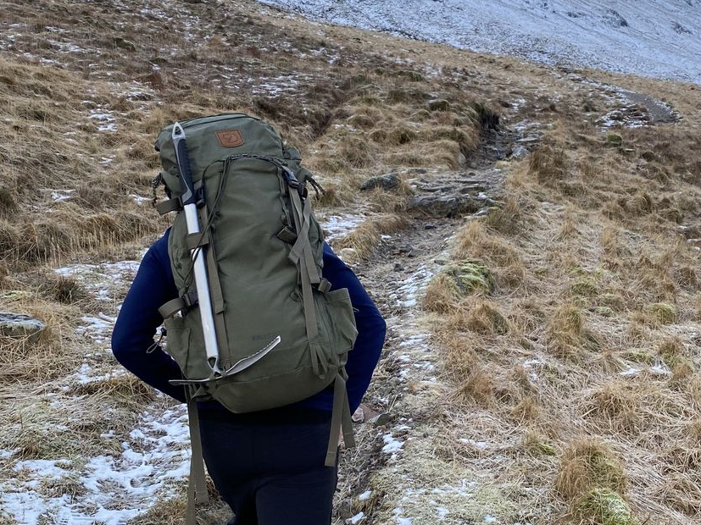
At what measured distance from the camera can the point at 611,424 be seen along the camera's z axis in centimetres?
391

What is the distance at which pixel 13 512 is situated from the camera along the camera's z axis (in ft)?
9.92

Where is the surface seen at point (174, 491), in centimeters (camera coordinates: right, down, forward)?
(-106, 139, 341)

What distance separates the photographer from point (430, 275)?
657 centimetres

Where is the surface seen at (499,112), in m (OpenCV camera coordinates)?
(5.29, -5.32, 19.69)

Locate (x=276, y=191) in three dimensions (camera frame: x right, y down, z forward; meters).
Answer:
(-0.25, -0.24, 1.91)

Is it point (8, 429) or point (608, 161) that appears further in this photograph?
point (608, 161)

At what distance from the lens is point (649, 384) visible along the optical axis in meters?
4.39

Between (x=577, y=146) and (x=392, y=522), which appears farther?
(x=577, y=146)

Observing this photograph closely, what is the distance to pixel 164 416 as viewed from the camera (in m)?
4.20

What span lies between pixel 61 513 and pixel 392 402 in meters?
2.23

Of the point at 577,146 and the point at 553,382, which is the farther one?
the point at 577,146

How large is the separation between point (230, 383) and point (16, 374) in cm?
325

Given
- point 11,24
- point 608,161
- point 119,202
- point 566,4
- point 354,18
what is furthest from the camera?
point 566,4

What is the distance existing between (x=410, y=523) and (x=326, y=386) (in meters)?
1.53

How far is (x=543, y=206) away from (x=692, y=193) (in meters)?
4.71

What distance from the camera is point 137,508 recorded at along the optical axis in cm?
329

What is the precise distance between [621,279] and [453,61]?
25893 millimetres

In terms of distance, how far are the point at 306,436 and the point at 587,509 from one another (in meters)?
1.80

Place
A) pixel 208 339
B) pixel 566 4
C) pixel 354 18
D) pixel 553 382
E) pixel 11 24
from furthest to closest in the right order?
1. pixel 566 4
2. pixel 354 18
3. pixel 11 24
4. pixel 553 382
5. pixel 208 339

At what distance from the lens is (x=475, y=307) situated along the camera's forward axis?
5521mm

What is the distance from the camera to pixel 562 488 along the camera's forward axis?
309cm

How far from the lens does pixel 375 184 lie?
33.5 feet
